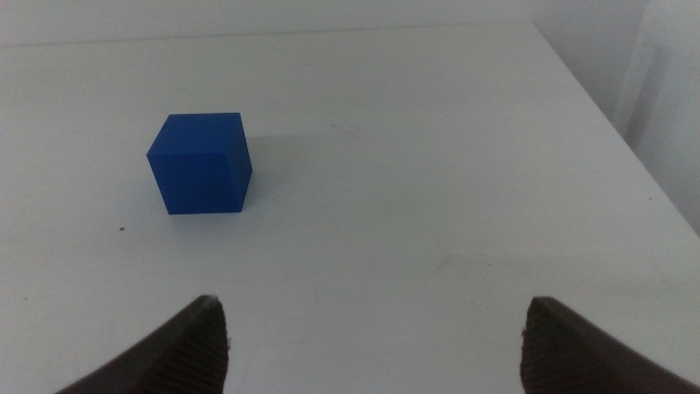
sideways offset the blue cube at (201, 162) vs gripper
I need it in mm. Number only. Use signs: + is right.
-103

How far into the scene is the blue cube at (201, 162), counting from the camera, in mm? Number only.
319

